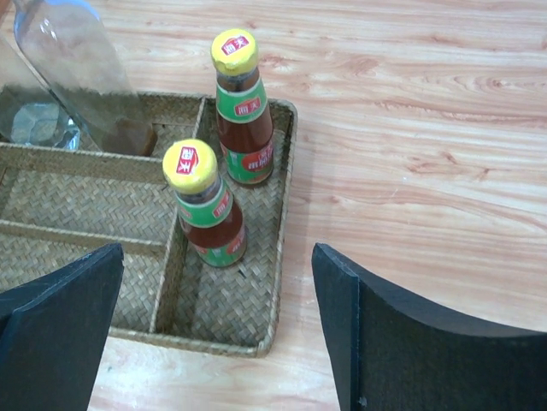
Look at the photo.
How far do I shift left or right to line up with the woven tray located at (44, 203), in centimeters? Left by 21.8 cm.
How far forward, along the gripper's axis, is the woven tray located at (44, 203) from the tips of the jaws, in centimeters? About 20.0 cm.
